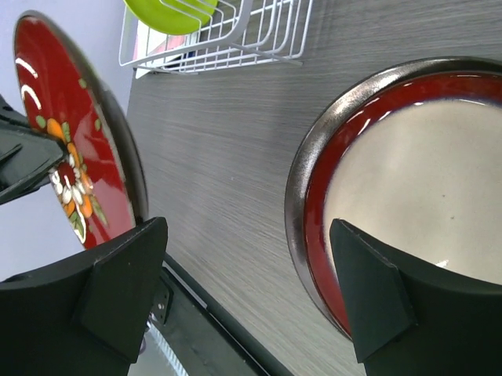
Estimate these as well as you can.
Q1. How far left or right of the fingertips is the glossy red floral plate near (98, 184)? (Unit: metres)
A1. Close to 0.095 m to the left.

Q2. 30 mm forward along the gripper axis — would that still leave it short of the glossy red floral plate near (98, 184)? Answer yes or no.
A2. Yes

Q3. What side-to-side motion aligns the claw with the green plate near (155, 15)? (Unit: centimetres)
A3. Probably 13.9 cm to the left.

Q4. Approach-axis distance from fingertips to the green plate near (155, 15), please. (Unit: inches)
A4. 15.4 in.

